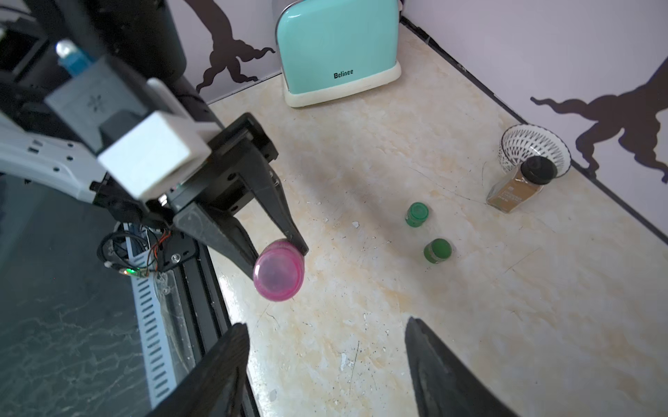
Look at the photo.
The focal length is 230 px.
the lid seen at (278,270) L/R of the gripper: left
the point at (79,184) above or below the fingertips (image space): above
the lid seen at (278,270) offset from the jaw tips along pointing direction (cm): 6
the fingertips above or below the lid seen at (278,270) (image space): below
